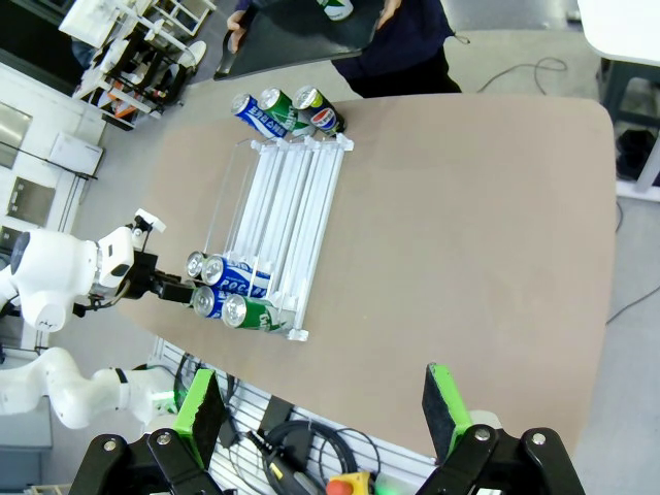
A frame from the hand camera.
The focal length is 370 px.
Between the spot at pixel (x=191, y=19) and the spot at pixel (x=477, y=52), the one more in the foreground is the spot at pixel (x=477, y=52).
The range from the camera to the spot at pixel (x=558, y=363) is 0.435 m.
The spot at pixel (x=167, y=355) sits deeper in the scene than the spot at pixel (x=477, y=231), by 0.516 m.
